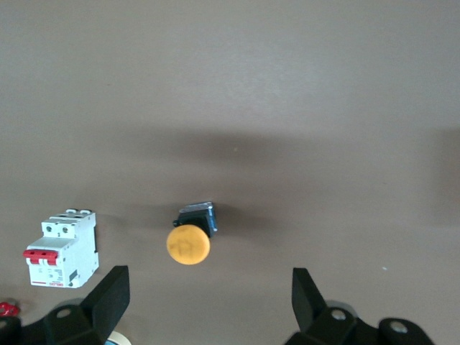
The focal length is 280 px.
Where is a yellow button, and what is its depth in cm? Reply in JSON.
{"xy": [187, 242], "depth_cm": 24.9}
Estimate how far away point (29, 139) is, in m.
0.31
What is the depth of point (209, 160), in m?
0.31
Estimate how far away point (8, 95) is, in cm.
30.4
